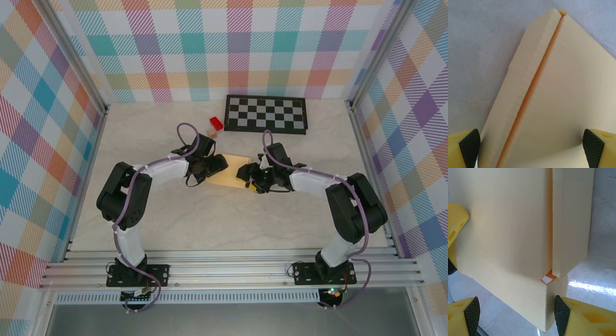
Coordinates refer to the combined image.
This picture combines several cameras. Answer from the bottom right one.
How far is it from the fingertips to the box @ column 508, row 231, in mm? Around 50 mm, I'd say.
